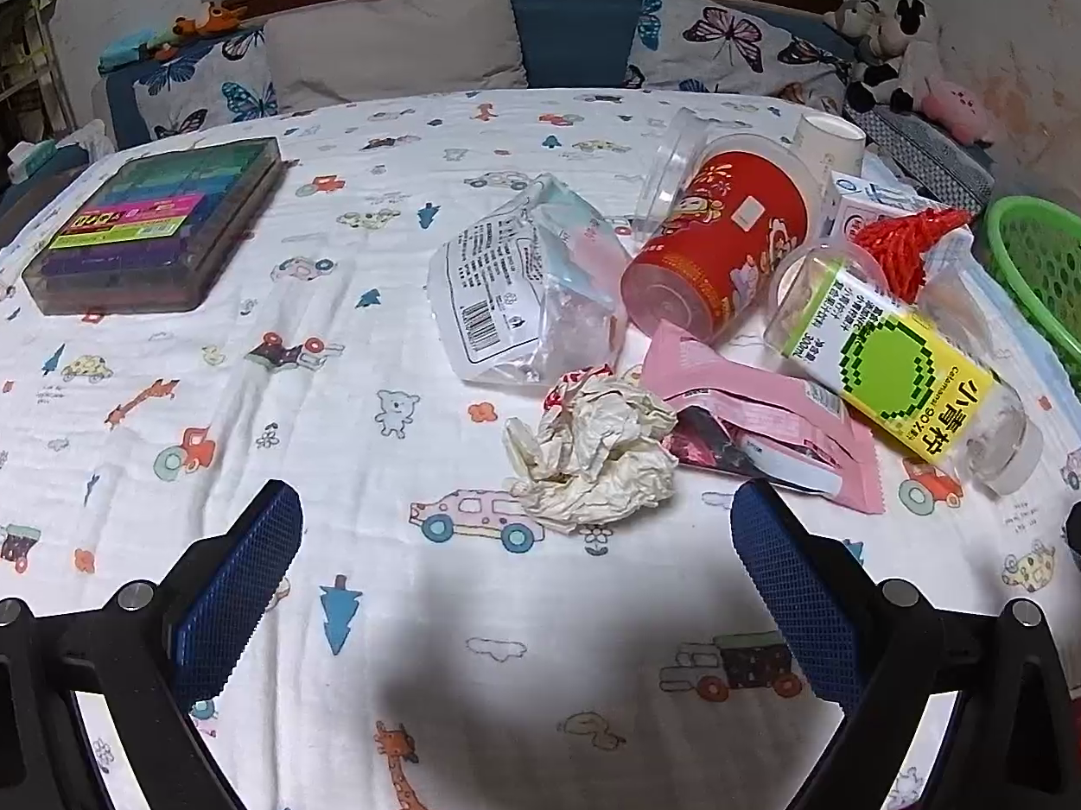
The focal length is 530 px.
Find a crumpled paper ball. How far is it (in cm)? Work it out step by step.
Position in the image: (592, 452)
Edges: (509, 460), (664, 441)
Size in the image = sqrt((664 - 509)**2 + (460 - 441)**2) = 156 px
True size ~ 5.6 cm
Distance from the camera = focal length * true size / size in the image = 530 * 5.6 / 156 = 19.0 cm
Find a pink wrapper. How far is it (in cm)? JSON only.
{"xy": [765, 413], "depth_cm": 19.5}
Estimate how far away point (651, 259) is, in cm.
24.5
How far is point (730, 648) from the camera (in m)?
0.159
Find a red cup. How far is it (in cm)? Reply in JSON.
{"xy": [717, 249], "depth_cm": 24.0}
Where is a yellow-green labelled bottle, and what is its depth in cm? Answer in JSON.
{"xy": [903, 370], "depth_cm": 19.1}
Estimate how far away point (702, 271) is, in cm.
23.5
